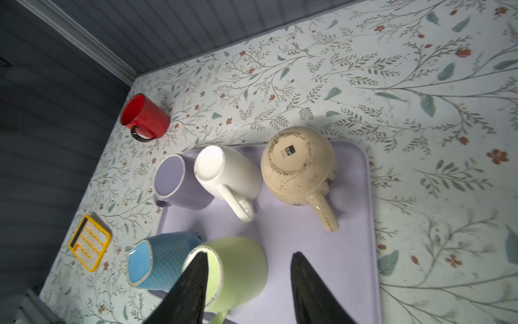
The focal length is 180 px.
Seen through the back of a slide of this image, which side holds the tray near (350, 252), right or left? Left
Suppose the image is rotated 180 degrees. Which of the beige mug near (298, 160) or the green mug near (241, 266) would end up nearer the bottom edge? The beige mug
